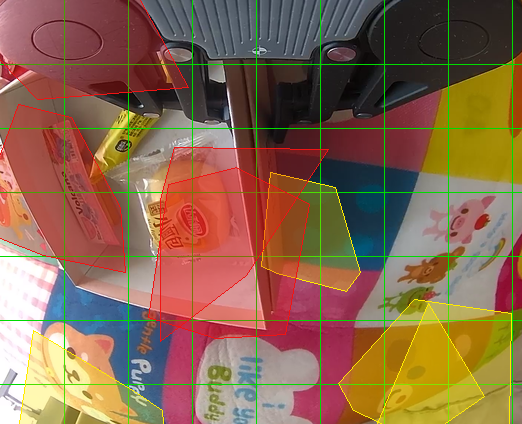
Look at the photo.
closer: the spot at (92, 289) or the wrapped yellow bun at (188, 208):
wrapped yellow bun at (188, 208)
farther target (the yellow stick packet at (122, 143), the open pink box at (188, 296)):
open pink box
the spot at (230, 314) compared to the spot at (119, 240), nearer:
spot at (230, 314)
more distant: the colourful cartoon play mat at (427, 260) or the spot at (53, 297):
spot at (53, 297)
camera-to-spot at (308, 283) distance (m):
0.239
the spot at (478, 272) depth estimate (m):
0.237
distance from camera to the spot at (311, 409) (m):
0.238
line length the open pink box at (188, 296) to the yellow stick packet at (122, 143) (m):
0.123
